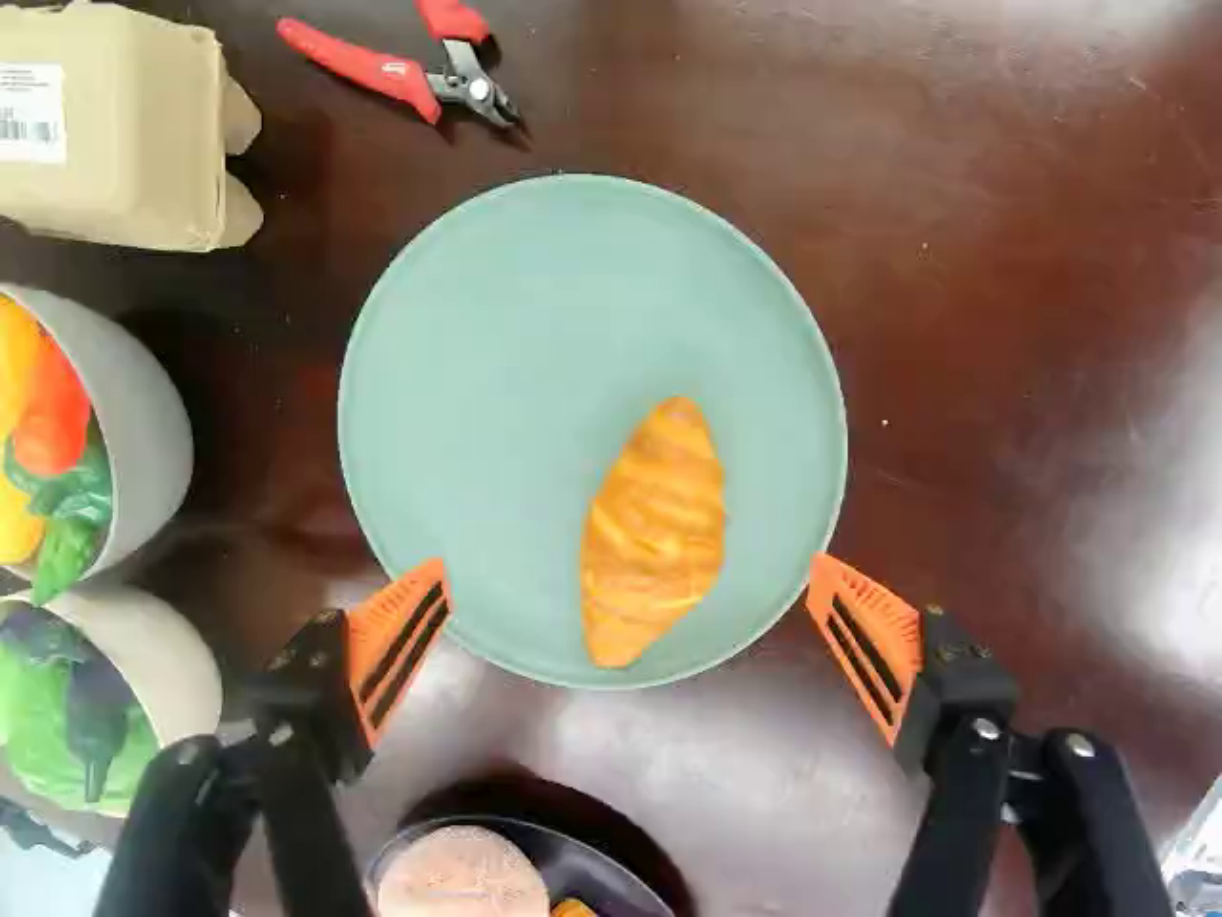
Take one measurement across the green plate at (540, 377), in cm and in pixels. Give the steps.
Actual size: about 25.5 cm
Edges: (408, 245), (780, 617)
Size in pixels = sqrt((780 - 408)^2 + (617 - 245)^2) = 526 px
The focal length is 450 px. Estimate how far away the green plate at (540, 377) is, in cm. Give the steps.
Distance from the camera = focal length * actual size / size in pixels = 450 * 25.5 / 526 = 21.8 cm
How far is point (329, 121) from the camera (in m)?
0.224
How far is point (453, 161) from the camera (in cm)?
21.9
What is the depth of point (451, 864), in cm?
28.4
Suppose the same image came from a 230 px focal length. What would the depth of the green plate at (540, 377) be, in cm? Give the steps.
Distance from the camera = focal length * actual size / size in pixels = 230 * 25.5 / 526 = 11.2 cm
